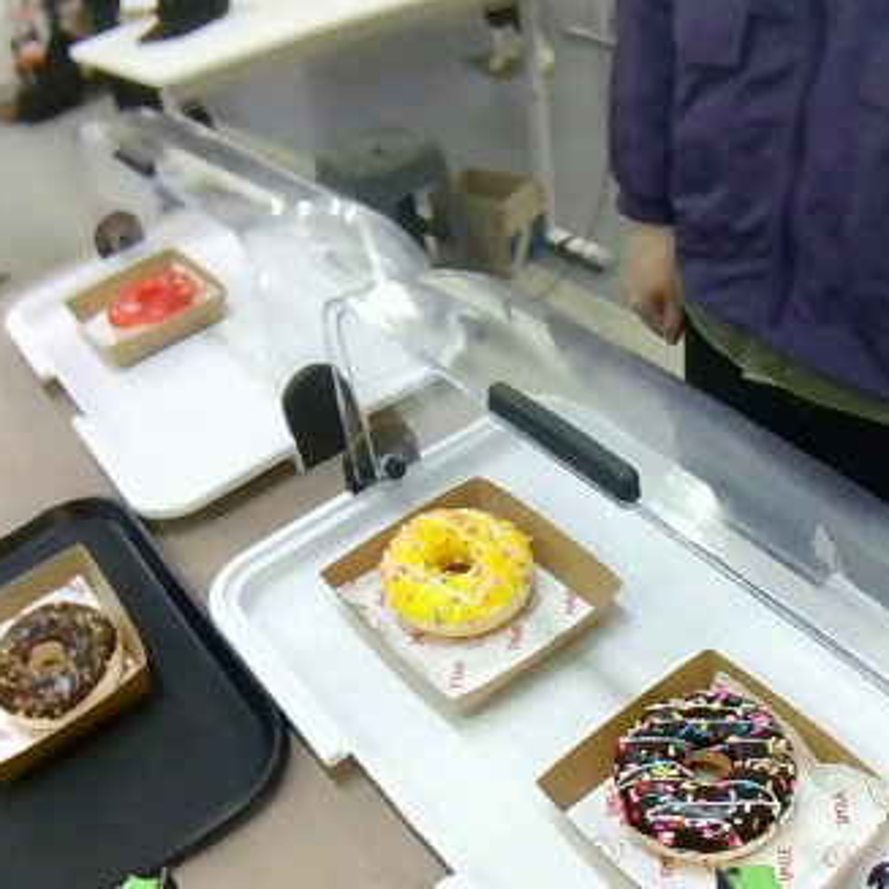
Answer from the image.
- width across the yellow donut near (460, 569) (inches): 3.7
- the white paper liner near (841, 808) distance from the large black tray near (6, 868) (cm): 47.4
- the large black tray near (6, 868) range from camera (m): 0.517
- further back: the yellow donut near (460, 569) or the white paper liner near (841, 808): yellow donut
